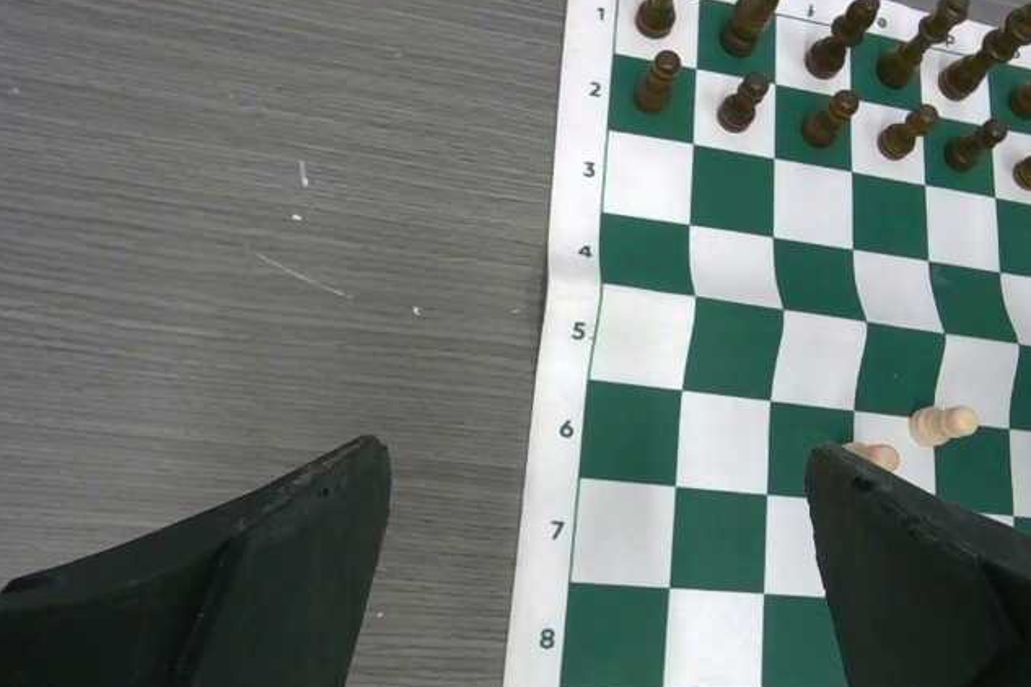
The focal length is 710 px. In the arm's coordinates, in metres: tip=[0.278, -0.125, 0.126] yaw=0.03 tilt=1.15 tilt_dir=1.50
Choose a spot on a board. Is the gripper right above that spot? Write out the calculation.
Board: pixel (802, 290)
Going straight down, the gripper lands at: (529, 504)
Offset right in the image ≈ 0.108 m
Offset up in the image ≈ 0.088 m
Image right, in the arm's axes = (cos(yaw), sin(yaw)) = (cos(0.03), sin(0.03)) = (1.000, 0.030)
Image up, in the arm's axes = (-sin(yaw), cos(yaw)) = (-0.030, 1.000)
Move = offset right × image right + offset up × image up = 0.108 × (1.000, 0.030) + 0.088 × (-0.030, 1.000) = (0.105, 0.091) m
New position = tip + move = (0.278, -0.125) + (0.105, 0.091) = (0.383, -0.034) m
Length of the move = √(0.105² + 0.091²) = 0.139 m
Lined up (within 0.02 m)? 0.139 ≥ 0.02, so no
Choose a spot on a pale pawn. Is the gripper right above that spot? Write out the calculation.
Pale pawn: pixel (935, 424)
Going straight down, the gripper lands at: (529, 504)
Offset right in the image ≈ 0.159 m
Offset up in the image ≈ 0.033 m
Image right, in the arm's axes = (cos(yaw), sin(yaw)) = (cos(0.03), sin(0.03)) = (1.000, 0.030)
Image up, in the arm's axes = (-sin(yaw), cos(yaw)) = (-0.030, 1.000)
Move = offset right × image right + offset up × image up = 0.159 × (1.000, 0.030) + 0.033 × (-0.030, 1.000) = (0.158, 0.038) m
New position = tip + move = (0.278, -0.125) + (0.158, 0.038) = (0.436, -0.087) m
Length of the move = √(0.158² + 0.038²) = 0.163 m
Lined up (within 0.02 m)? 0.163 ≥ 0.02, so no
